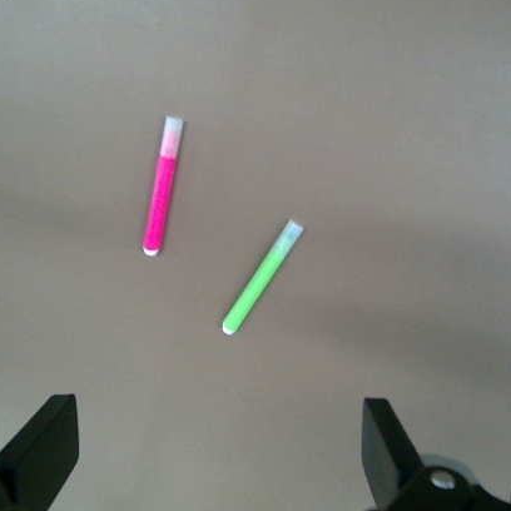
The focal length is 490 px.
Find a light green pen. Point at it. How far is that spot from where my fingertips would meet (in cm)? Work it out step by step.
Where the fingertips would meet: at (225, 410), depth ≈ 16.4 cm
Light green pen: at (272, 262), depth ≈ 46.5 cm
Forward = object depth − fingertip depth = 46.5 − 16.4 = 30.1 cm
Right of the fingertips ≈ 2.5 cm
Down from the fingertips ≈ -3.2 cm
Distance = √(forward² + right² + down²) = √(30.1² + 2.5² + (-3.2)²) = 30.4 cm
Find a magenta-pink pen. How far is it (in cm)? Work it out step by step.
Pixel: (172, 134)
Edge pixels: (150, 255), (175, 118)
Size in the image = √((175 − 150)² + (255 − 118)²) = 139 px
True size ≈ 13.3 cm
Depth = focal length × true size ÷ size in the image = 490 × 13.3 ÷ 139 = 46.9 cm
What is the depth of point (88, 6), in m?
0.423
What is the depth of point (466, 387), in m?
0.498
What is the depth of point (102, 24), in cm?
42.6
